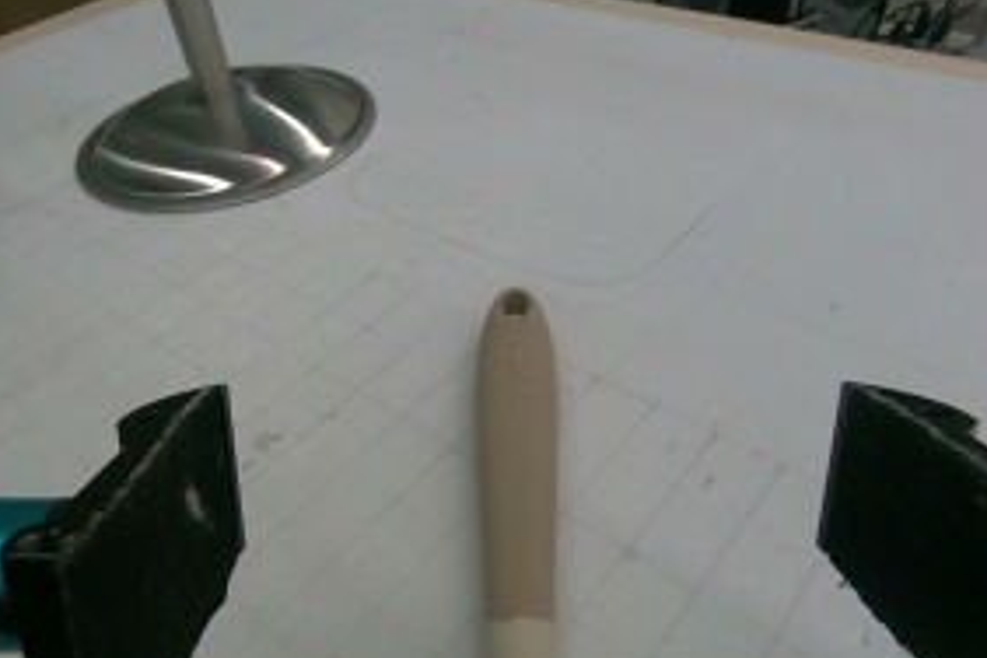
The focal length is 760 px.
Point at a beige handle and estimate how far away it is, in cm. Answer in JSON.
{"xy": [516, 358], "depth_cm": 22.1}
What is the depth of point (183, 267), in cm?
29.9
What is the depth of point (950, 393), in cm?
21.8
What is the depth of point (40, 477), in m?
0.228
